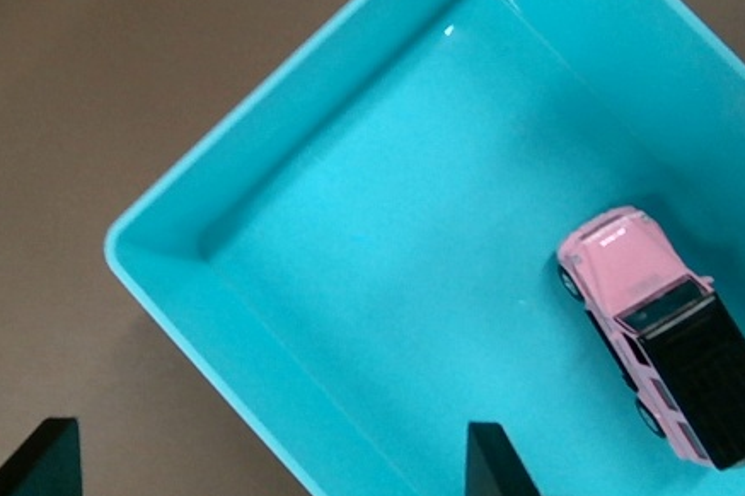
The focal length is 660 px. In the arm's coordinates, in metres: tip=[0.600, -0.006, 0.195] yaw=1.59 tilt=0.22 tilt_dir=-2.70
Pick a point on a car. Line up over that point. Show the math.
Car: at (711, 399)
Going straight down, the gripper lands at: (333, 336)
Offset right in the image ≈ 0.175 m
Offset up in the image ≈ -0.023 m
Image right, in the arm's axes = (cos(yaw), sin(yaw)) = (cos(1.59), sin(1.59)) = (-0.019, 1.000)
Image up, in the arm's axes = (-sin(yaw), cos(yaw)) = (-1.000, -0.019)
Move = offset right * image right + offset up * image up = 0.175 * (-0.019, 1.000) + (-0.023) * (-1.000, -0.019) = (0.020, 0.175) m
New position = tip + move = (0.600, -0.006) + (0.020, 0.175) = (0.620, 0.169) m
Distance to move = sqrt(0.020^2 + 0.175^2) = 0.176 m
Lined up before the move (within 0.02 m)? 0.176 >= 0.02, so no
